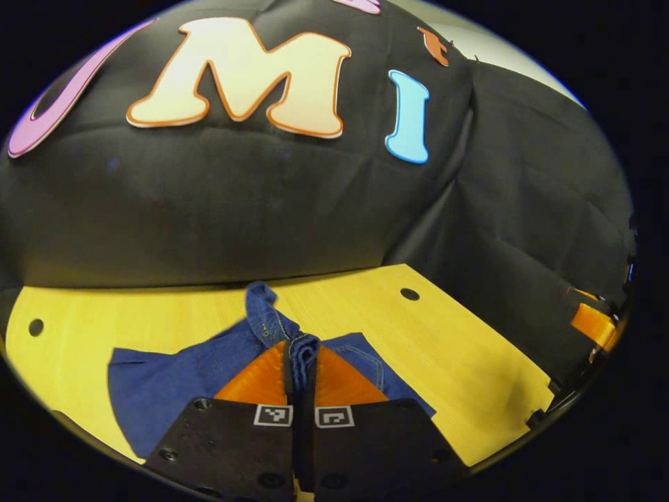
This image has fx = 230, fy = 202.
**Question:** From this vantage point, how far off is the surface at column 436, row 153 (cm)? Answer in JSON.
**Answer:** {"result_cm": 52.7}

**Question:** Camera distance of the surface at column 481, row 316 (cm)? Answer in JSON.
**Answer:** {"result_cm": 79.9}

**Question:** Of the wooden table seen at column 473, row 348 and the jeans seen at column 166, row 387, which lies nearer to the camera? Answer in JSON.
**Answer:** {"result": "jeans"}

**Question:** The surface at column 316, row 215 is how far from the camera (cm)? Answer in JSON.
**Answer:** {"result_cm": 42.8}

**Question:** How far are the surface at column 414, row 311 and the jeans seen at column 166, row 387 from each other (cm)? Answer in JSON.
**Answer:** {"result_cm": 48.9}

**Question:** What distance is there between the wooden table seen at column 473, row 348 and the surface at column 424, row 353 (cm)? Answer in JSON.
**Answer:** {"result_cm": 13.8}

